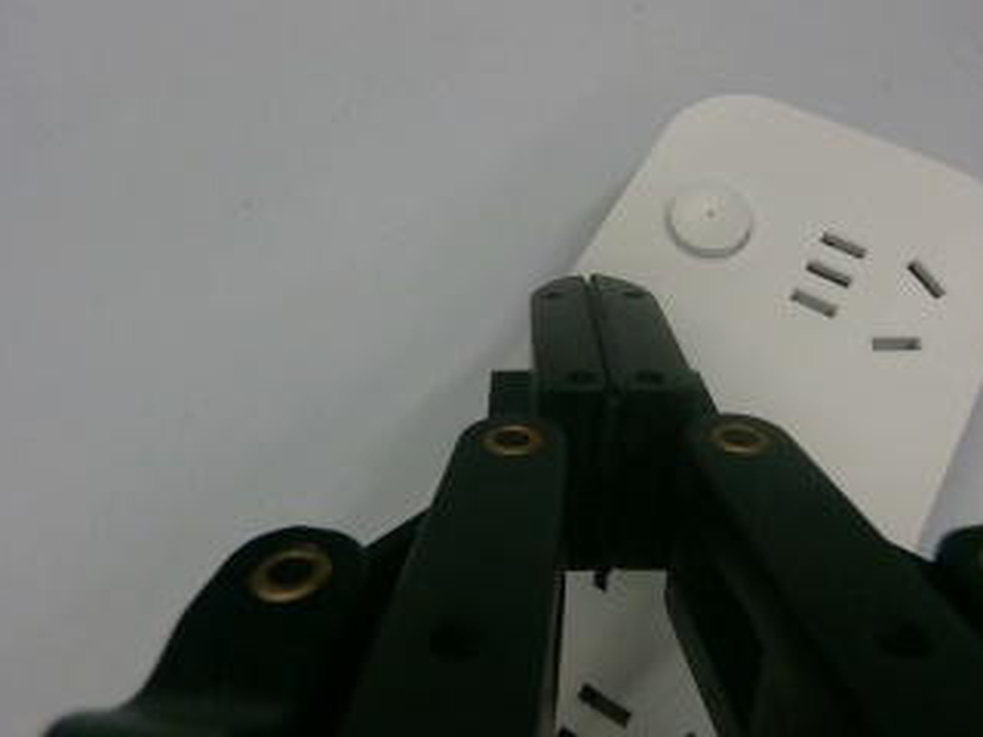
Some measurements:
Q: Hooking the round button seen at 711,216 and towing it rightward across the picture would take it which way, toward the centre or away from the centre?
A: away from the centre
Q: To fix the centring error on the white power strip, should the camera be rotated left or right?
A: right
